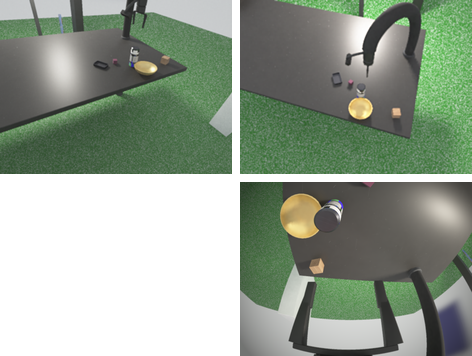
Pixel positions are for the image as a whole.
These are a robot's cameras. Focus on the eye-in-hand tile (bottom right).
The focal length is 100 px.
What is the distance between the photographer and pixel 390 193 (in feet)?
0.756

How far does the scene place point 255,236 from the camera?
2.902ft

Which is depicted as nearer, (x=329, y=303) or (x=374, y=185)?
(x=374, y=185)

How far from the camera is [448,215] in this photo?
0.256m

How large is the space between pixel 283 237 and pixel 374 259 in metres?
1.253

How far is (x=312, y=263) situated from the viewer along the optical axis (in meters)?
0.398

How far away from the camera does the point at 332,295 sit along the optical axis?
7.187 feet

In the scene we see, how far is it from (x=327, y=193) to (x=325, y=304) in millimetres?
2803

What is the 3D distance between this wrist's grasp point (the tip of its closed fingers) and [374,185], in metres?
0.285

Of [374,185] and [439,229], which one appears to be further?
[439,229]

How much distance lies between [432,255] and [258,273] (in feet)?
9.201

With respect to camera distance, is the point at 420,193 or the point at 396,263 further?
the point at 396,263

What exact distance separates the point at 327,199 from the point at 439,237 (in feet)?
1.646

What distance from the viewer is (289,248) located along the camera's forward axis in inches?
46.03

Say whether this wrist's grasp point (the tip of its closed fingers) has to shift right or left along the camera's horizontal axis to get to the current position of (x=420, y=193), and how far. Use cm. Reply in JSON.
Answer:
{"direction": "right", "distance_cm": 23.2}

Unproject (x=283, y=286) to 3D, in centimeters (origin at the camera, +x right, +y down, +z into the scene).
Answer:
(-168.7, 40.0, 185.6)

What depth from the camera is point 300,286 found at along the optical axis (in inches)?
39.32

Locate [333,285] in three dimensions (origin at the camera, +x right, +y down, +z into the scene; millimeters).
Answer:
(-442, 322, 1888)

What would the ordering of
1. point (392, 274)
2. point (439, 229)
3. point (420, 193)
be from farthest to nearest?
point (392, 274)
point (439, 229)
point (420, 193)

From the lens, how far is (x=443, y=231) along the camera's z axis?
0.320 metres

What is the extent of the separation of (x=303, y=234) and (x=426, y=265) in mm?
646

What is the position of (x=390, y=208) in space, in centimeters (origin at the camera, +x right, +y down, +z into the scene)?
(11.3, -19.7, 27.0)

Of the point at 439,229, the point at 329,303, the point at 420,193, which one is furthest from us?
the point at 329,303

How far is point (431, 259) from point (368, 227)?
42.5cm

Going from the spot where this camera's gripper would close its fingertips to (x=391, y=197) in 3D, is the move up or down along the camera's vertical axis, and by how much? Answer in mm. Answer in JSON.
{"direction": "up", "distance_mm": 239}

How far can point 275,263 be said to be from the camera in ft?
4.357

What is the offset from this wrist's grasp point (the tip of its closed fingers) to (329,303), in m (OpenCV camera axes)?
(-0.703, 0.917, 2.423)
